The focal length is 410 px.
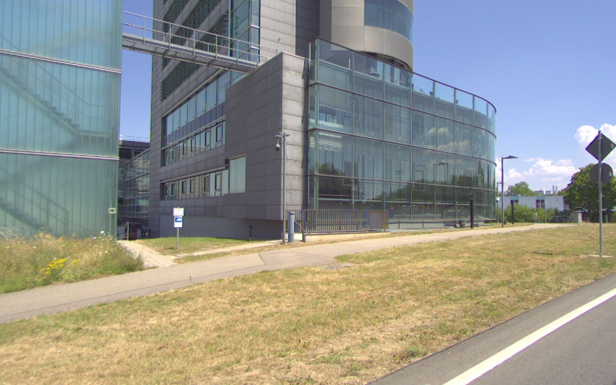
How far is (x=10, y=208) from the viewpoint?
552 inches

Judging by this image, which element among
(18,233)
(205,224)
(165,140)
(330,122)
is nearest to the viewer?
(18,233)

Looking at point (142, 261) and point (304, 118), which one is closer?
point (142, 261)

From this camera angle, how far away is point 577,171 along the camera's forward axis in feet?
267

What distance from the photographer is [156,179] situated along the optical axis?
147 ft

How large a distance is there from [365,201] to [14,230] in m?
16.4

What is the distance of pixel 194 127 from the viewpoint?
3469 centimetres

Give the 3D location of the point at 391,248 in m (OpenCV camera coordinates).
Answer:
(2.83, 1.82, 13.99)

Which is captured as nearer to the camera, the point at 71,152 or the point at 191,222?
the point at 71,152

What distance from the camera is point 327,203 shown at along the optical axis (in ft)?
69.1

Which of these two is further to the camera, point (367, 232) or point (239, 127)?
point (239, 127)

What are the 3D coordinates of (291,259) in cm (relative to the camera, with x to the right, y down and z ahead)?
(-52, 199, 1253)

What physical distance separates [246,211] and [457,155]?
15.1m

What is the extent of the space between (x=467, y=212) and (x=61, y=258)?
86.3 ft

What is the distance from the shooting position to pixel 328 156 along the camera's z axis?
20483mm

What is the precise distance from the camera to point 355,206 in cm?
2244

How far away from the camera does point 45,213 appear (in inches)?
575

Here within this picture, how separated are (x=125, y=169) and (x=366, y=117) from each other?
51.9 meters

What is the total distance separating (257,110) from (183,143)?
18.9m

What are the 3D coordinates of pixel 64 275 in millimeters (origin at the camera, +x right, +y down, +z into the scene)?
(-6496, 2112, 10481)

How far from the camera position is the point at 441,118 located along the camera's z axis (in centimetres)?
2714

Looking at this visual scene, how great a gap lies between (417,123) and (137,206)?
4211cm

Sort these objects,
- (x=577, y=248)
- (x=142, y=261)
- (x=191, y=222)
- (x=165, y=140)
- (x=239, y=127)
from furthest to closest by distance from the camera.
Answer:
(x=165, y=140) → (x=191, y=222) → (x=239, y=127) → (x=577, y=248) → (x=142, y=261)
